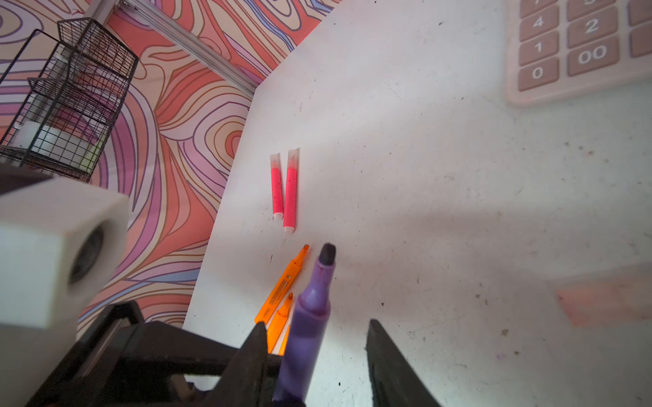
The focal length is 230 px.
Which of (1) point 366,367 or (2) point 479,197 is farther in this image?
(1) point 366,367

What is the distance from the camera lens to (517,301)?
128mm

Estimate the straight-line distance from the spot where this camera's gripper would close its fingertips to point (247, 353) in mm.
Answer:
29

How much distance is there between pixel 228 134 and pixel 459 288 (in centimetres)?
70.7

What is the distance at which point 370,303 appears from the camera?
0.195 metres

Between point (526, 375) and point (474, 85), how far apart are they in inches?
7.40

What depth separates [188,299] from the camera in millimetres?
605

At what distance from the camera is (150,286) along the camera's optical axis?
558mm

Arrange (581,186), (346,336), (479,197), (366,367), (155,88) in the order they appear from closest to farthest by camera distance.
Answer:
(581,186) → (479,197) → (366,367) → (346,336) → (155,88)

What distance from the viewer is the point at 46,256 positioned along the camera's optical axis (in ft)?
0.200

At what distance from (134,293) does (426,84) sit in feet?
2.266

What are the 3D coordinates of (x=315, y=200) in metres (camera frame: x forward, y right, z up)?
(0.301, 0.004, 0.003)

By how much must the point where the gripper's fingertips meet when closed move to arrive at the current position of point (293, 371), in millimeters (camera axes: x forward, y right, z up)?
(2, -7, -16)

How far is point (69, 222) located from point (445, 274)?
0.192 m

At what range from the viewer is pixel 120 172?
53.9cm

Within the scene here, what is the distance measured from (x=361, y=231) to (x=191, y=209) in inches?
21.75

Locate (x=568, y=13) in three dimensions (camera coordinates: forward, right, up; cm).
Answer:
(13.8, 15.4, 10.7)

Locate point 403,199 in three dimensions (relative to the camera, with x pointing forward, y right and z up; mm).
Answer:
(203, 81, 2)

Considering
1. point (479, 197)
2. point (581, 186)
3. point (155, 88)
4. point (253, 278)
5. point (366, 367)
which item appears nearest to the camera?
point (581, 186)

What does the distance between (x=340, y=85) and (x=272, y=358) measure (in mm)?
337

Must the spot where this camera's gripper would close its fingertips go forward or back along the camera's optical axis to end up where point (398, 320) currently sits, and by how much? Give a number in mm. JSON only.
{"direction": "forward", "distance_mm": 79}

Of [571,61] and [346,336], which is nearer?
[571,61]

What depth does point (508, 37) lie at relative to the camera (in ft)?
0.526

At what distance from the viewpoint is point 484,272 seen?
0.143 metres

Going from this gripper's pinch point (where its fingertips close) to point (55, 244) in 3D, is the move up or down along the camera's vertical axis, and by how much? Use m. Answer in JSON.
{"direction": "up", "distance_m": 0.040}

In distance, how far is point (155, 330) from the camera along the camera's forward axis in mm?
111
